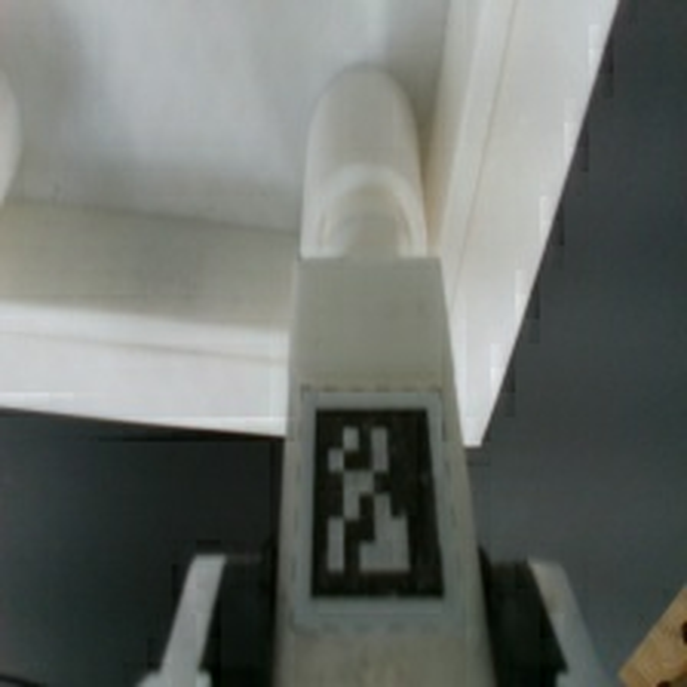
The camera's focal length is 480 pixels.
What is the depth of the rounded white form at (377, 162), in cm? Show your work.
Physical span ≈ 3.0 cm
Edges: (308, 162), (418, 162)
Span in pixels = 418 − 308 = 110 px
Depth = focal length × physical span / span in pixels = 480 × 3.0 / 110 = 13.1 cm
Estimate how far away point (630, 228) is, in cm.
16.3
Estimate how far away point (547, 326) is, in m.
0.182
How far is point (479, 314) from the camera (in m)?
0.139
